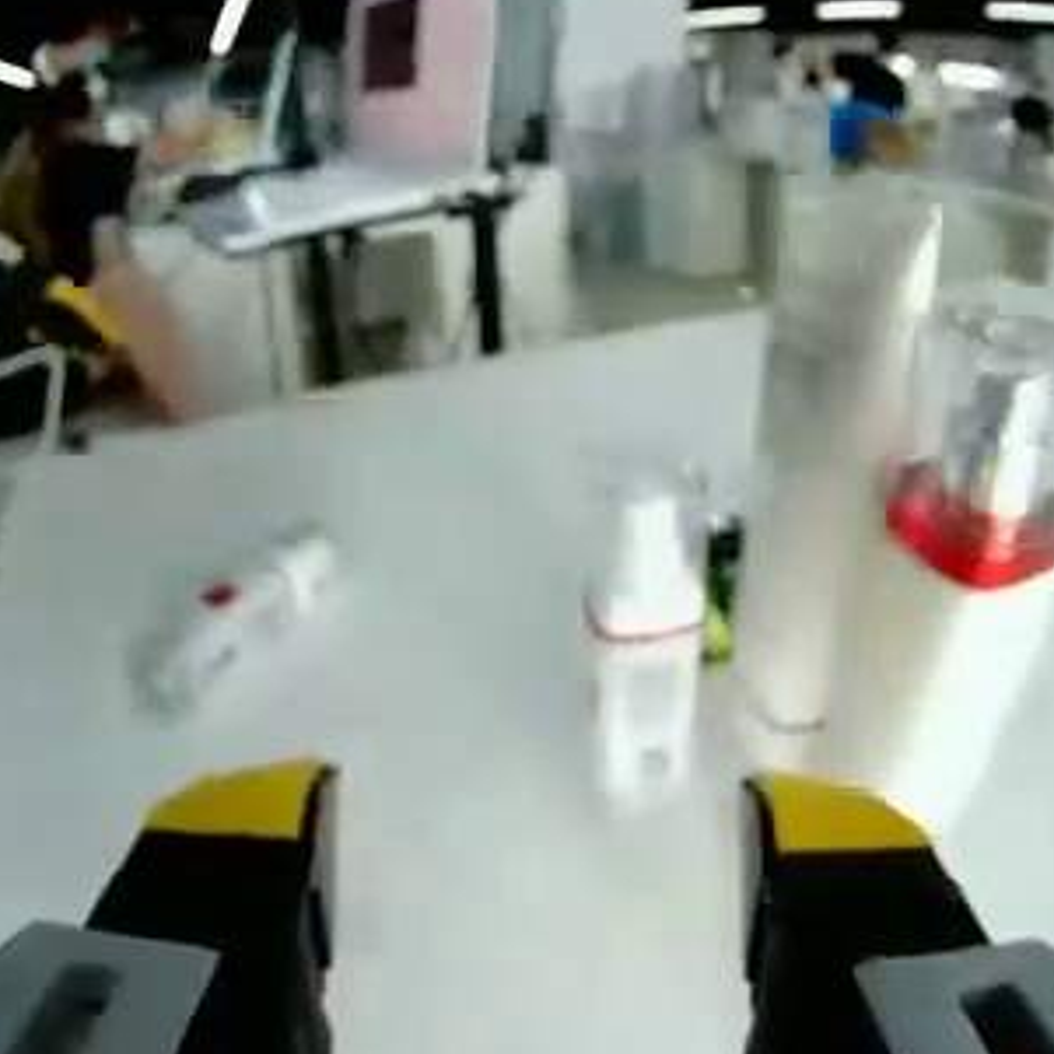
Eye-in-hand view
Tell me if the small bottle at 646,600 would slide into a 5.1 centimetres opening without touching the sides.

Yes.

